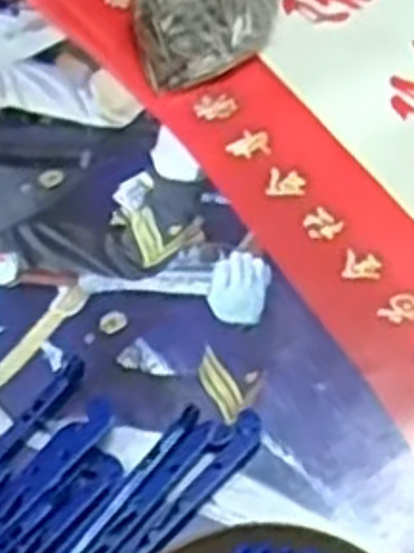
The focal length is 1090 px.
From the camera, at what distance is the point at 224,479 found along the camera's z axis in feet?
1.333

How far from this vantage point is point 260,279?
1.522ft

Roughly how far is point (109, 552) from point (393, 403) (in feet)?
0.415

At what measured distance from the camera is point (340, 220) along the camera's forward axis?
488 millimetres

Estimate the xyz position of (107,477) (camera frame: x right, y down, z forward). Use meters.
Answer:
(-0.037, 0.074, 0.401)

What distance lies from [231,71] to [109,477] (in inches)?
8.93

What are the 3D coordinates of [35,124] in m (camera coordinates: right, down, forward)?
(-0.076, -0.067, 0.519)

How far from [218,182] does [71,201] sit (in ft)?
0.212

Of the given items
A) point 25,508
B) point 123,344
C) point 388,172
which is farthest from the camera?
point 388,172

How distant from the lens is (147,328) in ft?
1.474

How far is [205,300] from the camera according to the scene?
0.458 metres

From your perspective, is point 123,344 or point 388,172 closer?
point 123,344

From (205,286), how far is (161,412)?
0.215 ft

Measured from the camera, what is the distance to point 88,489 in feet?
1.300

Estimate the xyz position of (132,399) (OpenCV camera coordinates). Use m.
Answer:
(-0.029, 0.048, 0.426)

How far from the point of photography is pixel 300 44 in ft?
1.810

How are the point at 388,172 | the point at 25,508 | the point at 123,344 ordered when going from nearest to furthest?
the point at 25,508 < the point at 123,344 < the point at 388,172

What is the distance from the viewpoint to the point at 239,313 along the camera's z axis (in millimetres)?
454

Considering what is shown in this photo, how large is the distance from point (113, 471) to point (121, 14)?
25.6 centimetres

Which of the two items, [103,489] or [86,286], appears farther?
[86,286]

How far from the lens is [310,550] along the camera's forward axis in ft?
1.221
